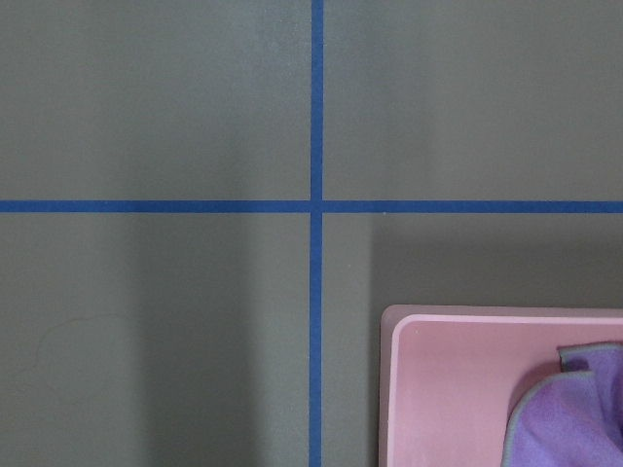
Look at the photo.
depth of the surface at 271,362
=> Roughly 14.4 inches.
The surface at 604,161 is how far from the camera?
=> About 14.5 inches from the camera.
What is the direct line distance between the surface at 287,441 and the surface at 103,274?
=> roughly 8.0 inches
What distance separates the surface at 286,284 from the camera?
=> 14.5 inches or so.
Is the surface at 287,441 at less than 40 inches from the camera? Write 1 for yes and 0 for no.
=> 1
Compute the depth of the surface at 173,183 in camera coordinates.
=> Roughly 14.5 inches.
